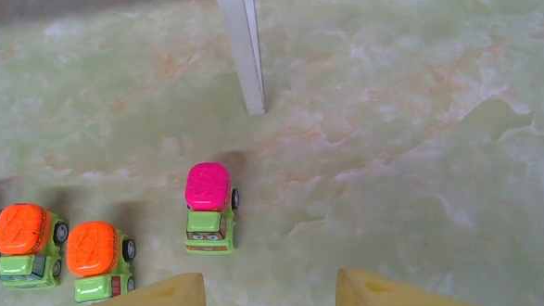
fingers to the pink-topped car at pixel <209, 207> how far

11.9 cm in a straight line.

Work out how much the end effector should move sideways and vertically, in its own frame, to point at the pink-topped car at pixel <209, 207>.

The gripper should go 3.3 cm to the left and 4.6 cm down.

